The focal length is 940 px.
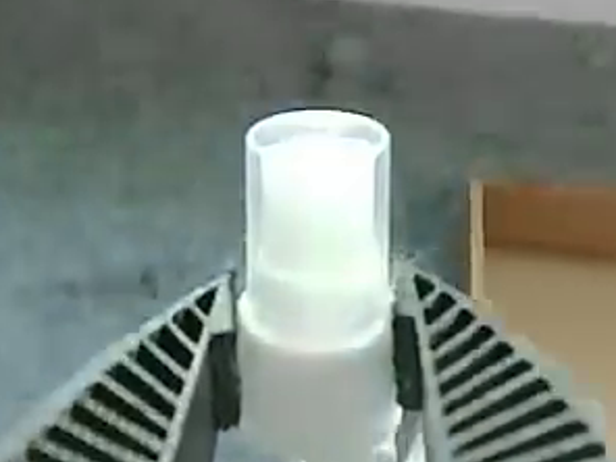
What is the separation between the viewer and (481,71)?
19.49 inches

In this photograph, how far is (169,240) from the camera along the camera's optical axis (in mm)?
420

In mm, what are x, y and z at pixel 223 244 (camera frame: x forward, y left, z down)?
(420, 38, 6)

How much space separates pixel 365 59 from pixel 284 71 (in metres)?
0.045

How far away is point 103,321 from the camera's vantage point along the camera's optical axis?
39.4 cm

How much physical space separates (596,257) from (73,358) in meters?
0.232

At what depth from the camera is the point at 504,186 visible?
0.401 meters

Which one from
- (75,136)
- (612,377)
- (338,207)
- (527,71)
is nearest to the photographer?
(338,207)

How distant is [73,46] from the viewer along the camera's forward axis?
19.21 inches

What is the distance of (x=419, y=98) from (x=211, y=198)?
124 mm

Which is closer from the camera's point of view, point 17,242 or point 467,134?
point 17,242

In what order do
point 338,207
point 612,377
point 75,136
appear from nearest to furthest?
point 338,207 < point 612,377 < point 75,136

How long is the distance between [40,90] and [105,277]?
119mm

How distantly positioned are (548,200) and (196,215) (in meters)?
0.156

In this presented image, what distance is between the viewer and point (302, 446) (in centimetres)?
12.6

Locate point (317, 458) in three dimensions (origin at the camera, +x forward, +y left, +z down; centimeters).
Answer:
(12.7, -0.1, 3.0)

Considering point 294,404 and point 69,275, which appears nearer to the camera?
point 294,404

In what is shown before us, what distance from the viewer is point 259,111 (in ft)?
1.535

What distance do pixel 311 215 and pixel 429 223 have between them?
0.327m

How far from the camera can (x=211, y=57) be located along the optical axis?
0.489 metres

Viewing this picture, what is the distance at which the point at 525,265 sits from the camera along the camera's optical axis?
421mm

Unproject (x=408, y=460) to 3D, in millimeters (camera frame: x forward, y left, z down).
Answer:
(351, -37, 84)

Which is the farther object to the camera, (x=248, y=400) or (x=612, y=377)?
(x=612, y=377)
